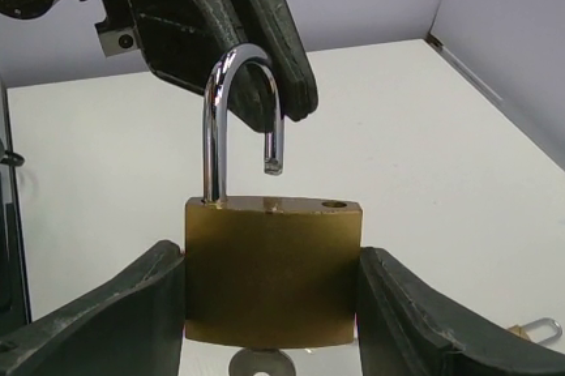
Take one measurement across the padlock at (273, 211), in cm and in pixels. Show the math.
Actual size ≈ 8.0 cm
Edges: (273, 75), (273, 347)
Size in pixels = 347 - 75 = 272 px
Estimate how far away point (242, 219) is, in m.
0.134
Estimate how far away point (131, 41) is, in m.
0.214
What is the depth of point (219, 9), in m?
0.158
